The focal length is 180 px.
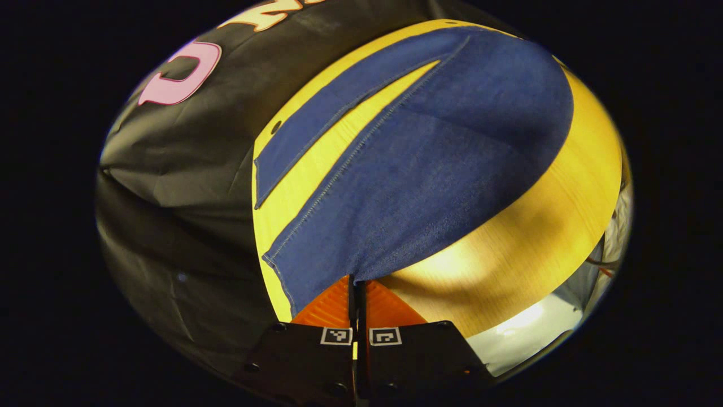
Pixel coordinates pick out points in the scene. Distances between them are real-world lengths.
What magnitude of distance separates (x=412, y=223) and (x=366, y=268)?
62 mm

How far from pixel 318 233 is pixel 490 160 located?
0.652 feet

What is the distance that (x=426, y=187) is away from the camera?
149 mm

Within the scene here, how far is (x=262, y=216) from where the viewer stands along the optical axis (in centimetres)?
31.8

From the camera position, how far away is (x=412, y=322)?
76 millimetres

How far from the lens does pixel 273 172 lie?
33.9 cm

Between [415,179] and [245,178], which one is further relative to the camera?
[245,178]

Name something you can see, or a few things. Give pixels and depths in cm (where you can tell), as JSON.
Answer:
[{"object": "yellow table", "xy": [542, 226]}, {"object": "jeans", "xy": [418, 169], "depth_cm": 15.8}]

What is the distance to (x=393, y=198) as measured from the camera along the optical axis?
16.5 cm

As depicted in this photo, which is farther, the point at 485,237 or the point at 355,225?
the point at 355,225

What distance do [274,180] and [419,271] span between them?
0.311 m

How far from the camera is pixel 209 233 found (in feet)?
1.737

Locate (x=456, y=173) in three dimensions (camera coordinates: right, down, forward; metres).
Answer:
(0.081, -0.031, 0.135)

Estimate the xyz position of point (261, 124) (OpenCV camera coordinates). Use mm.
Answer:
(-387, -363, 561)

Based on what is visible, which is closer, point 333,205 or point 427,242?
point 427,242

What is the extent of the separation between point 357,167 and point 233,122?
0.598m

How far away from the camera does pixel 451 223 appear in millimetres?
131

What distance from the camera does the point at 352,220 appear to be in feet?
0.601
